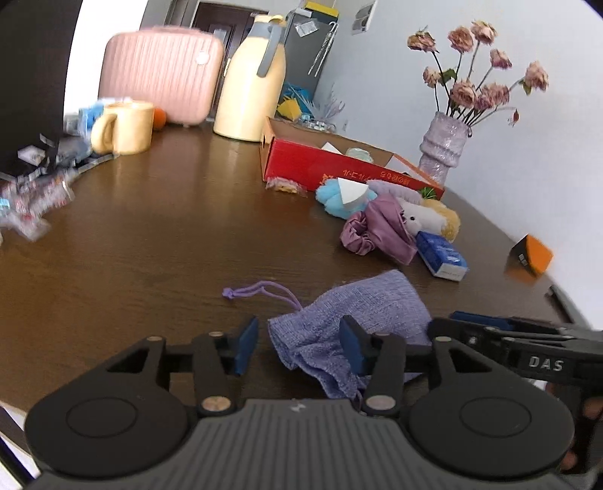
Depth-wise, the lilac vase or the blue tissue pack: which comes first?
blue tissue pack
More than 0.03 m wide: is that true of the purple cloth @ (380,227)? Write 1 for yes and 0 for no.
1
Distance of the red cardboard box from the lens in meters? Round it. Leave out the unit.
0.39
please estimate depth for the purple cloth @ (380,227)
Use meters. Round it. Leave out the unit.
0.30
